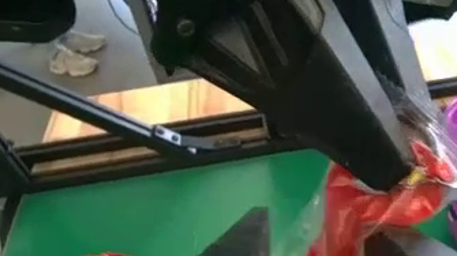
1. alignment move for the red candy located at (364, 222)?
8 mm to the right, 5 mm up
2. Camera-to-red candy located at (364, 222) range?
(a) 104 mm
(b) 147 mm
a
